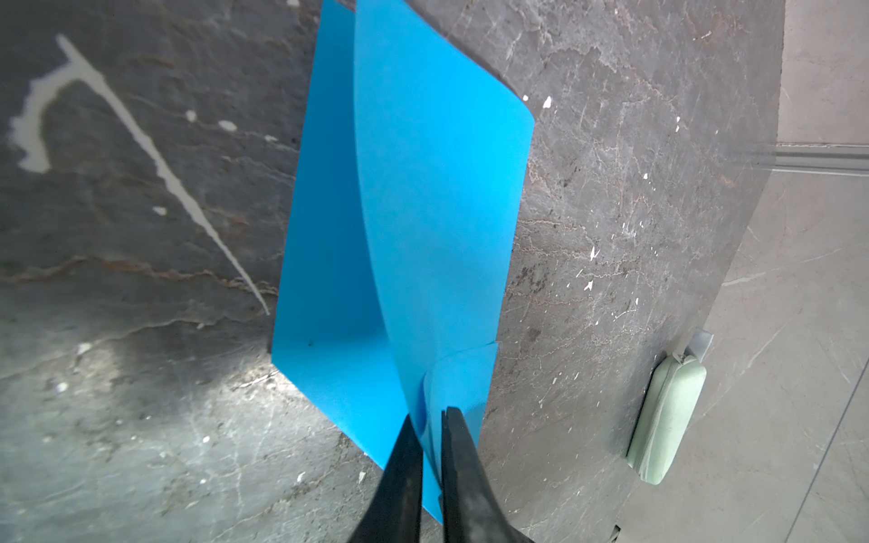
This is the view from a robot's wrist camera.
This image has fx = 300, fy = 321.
### Express the location of the pale green pouch relative to the camera as a 3D vector in inches, with the axes being x right, y down, z forward.
(12.4, 5.8, 15.4)

